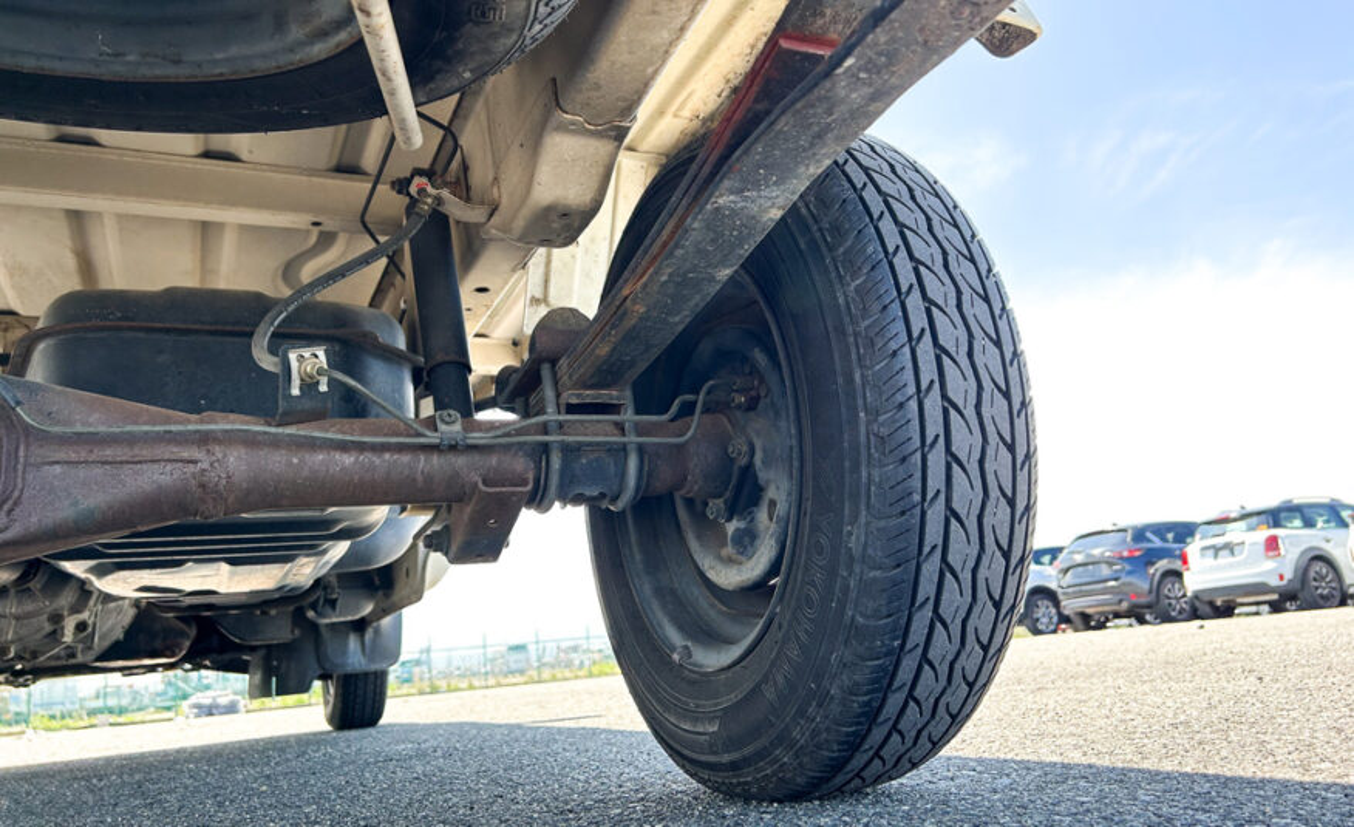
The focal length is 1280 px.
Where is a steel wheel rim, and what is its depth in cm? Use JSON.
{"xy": [683, 524], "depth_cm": 131.9}
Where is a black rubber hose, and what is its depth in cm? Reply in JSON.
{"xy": [328, 283], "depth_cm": 115.3}
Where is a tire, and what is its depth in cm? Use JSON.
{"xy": [844, 501], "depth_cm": 103.3}
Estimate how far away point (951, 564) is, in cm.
102.4
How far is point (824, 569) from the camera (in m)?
1.045
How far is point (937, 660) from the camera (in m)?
1.035
